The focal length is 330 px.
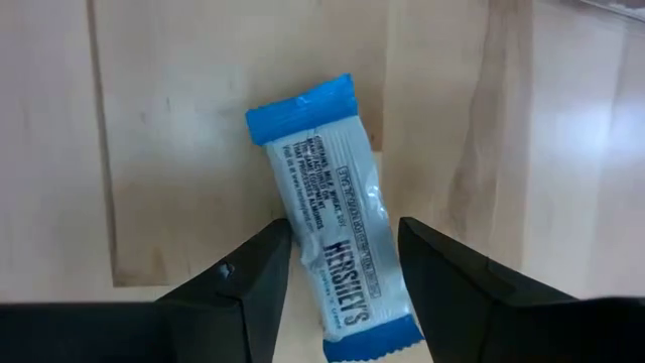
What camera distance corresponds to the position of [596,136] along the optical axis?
122mm

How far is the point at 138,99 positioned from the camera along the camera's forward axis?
0.317 ft

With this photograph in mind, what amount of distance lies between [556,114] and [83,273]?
0.170 meters

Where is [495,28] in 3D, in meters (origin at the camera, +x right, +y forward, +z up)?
(0.059, 0.110, 0.051)

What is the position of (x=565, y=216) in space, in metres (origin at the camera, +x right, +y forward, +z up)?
(0.095, 0.126, -0.014)

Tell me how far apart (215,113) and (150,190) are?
3.1cm

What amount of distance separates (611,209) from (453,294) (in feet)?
0.339

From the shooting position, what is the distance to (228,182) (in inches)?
4.12

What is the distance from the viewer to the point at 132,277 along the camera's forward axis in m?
0.105

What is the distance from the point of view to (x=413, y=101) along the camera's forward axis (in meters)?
0.110

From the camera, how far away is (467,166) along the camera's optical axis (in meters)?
0.116

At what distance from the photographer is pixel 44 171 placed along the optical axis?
96 mm

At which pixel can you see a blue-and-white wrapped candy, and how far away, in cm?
(333, 242), 10.1 cm

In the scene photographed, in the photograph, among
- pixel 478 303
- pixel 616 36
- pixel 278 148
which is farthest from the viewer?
pixel 616 36

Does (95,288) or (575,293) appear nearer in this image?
(95,288)

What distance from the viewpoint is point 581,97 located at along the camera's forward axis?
11.9 cm

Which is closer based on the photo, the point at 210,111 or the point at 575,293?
the point at 210,111

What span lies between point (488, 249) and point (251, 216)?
0.088 meters
